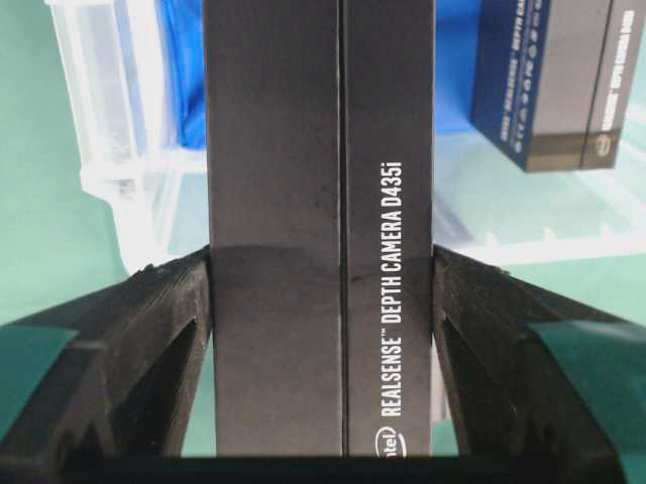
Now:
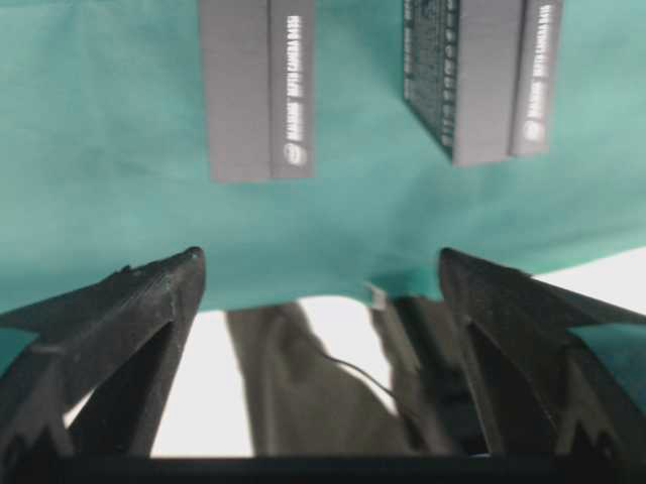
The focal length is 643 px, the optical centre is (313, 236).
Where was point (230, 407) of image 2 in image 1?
out of view
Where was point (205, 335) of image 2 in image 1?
out of view
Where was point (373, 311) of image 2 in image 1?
out of view
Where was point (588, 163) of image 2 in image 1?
hidden
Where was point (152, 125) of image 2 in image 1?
hidden
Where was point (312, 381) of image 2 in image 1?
out of view
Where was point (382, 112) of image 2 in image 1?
hidden
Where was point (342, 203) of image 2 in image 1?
hidden
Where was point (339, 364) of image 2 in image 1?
out of view
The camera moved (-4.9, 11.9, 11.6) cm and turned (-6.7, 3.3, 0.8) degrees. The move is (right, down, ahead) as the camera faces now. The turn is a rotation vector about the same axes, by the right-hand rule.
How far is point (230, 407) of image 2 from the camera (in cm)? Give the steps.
Match in image 1: out of view, so can't triangulate
Depth by eye: about 53.9 cm
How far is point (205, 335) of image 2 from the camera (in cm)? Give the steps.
Match in image 1: out of view, so can't triangulate
Depth by eye: about 49.5 cm
